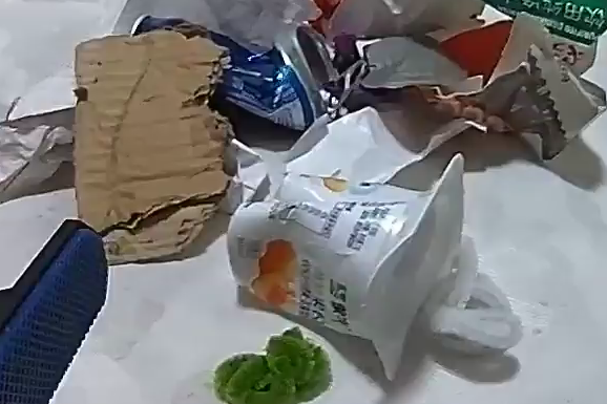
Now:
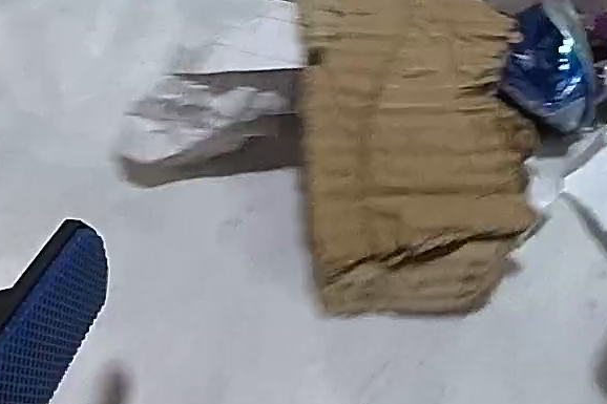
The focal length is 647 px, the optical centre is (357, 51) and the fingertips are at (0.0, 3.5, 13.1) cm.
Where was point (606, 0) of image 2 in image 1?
[351, 22]
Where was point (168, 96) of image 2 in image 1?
out of view
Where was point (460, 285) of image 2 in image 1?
[176, 237]
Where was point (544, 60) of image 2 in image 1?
[266, 75]
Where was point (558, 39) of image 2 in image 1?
[276, 57]
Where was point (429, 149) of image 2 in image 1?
[158, 148]
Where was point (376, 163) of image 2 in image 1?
[121, 162]
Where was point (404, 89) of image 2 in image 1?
[142, 109]
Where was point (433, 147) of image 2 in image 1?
[161, 146]
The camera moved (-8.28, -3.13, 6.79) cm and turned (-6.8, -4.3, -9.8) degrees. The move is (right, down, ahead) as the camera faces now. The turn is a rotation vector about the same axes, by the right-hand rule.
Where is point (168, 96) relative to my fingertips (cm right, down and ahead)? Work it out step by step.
Match in image 1: out of view, so can't triangulate
Depth by eye ≈ 19.3 cm
Right of the camera ≈ -5.8 cm
Down from the camera ≈ 1.4 cm
From the fingertips = (right, down, depth) − fingertips = (-5.8, 1.4, 19.3) − (0.0, 3.5, 13.1) = (-5.8, -2.1, 6.2) cm
Would closing now pinch that exact spot? no
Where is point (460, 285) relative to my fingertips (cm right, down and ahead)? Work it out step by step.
Match in image 1: (176, 237)
Lens distortion: too large to triangulate
Depth by eye ≈ 15.9 cm
Right of the camera ≈ 2.7 cm
Down from the camera ≈ 6.1 cm
From the fingertips = (right, down, depth) − fingertips = (2.7, 6.1, 15.9) − (0.0, 3.5, 13.1) = (2.7, 2.6, 2.8) cm
Would closing now pinch that exact spot? no
